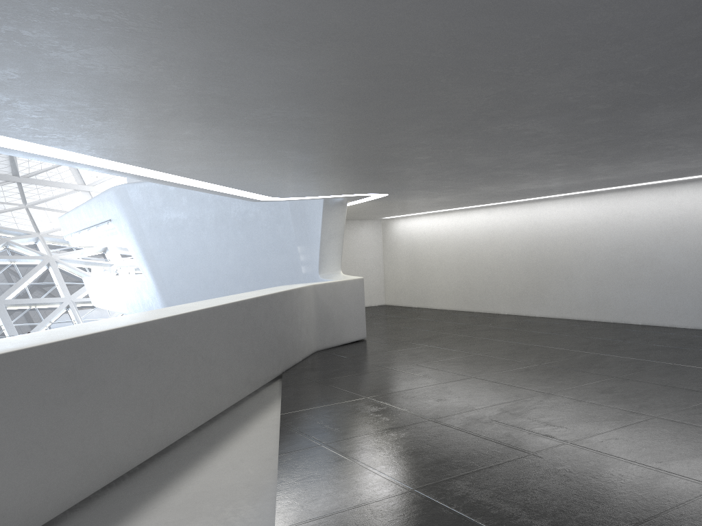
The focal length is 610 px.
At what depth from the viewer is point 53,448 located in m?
5.88

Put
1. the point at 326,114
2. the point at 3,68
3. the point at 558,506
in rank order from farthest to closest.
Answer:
the point at 326,114 → the point at 558,506 → the point at 3,68

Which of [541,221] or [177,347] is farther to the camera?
[541,221]

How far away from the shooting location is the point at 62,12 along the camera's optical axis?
3521 millimetres

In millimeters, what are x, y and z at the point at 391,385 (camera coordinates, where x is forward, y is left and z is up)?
(10876, -717, -2189)

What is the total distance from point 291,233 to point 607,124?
13.9 m

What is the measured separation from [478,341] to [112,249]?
43739 mm

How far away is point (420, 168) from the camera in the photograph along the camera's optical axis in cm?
1131

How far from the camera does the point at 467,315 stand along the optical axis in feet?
70.8

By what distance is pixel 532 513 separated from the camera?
541cm

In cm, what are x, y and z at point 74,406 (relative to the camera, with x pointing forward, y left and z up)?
(619, 282, -146)

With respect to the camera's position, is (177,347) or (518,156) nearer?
(177,347)

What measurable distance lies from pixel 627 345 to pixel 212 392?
955 centimetres

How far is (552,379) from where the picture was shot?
10.7m

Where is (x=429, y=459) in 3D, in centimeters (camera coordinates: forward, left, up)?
(692, -89, -224)

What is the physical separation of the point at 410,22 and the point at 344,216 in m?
13.5

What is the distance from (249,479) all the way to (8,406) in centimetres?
267

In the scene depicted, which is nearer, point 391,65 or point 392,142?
point 391,65

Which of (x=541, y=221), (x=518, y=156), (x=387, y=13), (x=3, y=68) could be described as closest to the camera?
(x=387, y=13)

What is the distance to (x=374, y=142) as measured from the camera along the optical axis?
8.17 m

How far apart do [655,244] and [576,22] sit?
1410cm

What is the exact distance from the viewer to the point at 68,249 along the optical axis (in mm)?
50907

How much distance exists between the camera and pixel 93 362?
6523 mm
